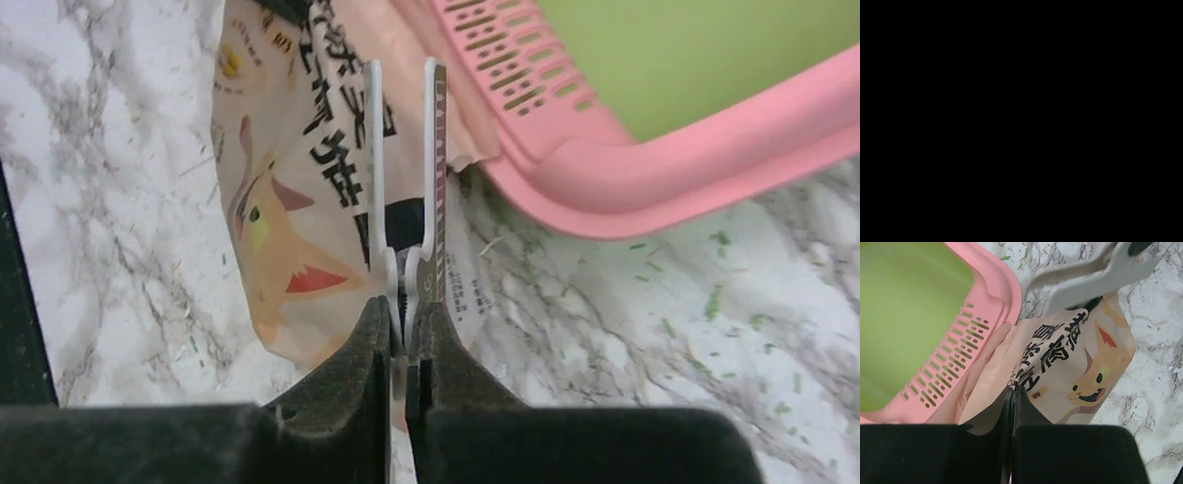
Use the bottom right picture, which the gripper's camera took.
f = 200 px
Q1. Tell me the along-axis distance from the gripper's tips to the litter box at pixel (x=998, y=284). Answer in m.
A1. 0.140 m

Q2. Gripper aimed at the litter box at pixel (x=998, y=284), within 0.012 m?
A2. no

